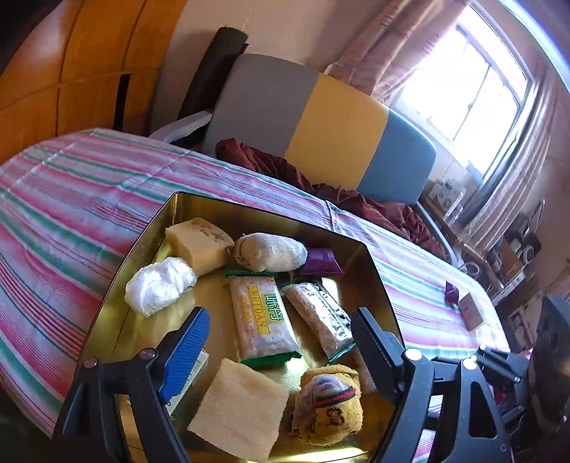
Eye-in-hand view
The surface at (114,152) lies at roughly 338 millimeters from the camera.
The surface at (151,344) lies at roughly 154 millimeters from the camera.
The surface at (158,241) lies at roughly 221 millimeters from the camera.
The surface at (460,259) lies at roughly 1002 millimeters from the camera.
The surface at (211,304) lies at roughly 209 millimeters from the camera.
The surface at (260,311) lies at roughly 198 millimeters from the camera.
